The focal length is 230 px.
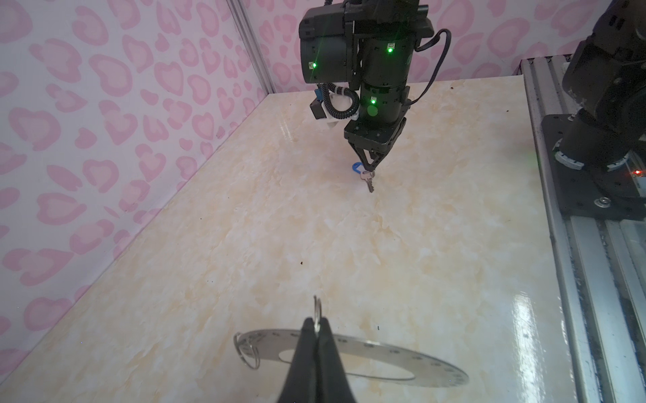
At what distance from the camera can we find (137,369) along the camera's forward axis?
0.32 m

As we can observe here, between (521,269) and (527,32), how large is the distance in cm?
51.5

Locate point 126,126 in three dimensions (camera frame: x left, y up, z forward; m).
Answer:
(0.411, 0.154, 0.496)

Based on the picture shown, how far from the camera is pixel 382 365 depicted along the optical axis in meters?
0.24

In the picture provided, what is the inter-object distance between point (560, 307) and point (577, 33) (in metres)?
0.55

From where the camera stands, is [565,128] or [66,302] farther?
[66,302]

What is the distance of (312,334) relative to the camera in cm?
8.0

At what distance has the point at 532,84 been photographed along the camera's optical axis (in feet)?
1.50

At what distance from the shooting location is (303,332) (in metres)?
0.08

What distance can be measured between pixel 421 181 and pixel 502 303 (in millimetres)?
195

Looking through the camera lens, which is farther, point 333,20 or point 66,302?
point 66,302

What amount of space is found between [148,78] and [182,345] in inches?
21.00

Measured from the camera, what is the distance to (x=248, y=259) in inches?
15.10

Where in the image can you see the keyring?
(367,176)

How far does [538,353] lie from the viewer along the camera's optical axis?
8.61 inches

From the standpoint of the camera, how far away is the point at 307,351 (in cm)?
7.3

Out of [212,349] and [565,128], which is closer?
[212,349]

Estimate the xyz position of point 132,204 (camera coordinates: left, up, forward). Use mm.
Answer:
(420, -8, 523)
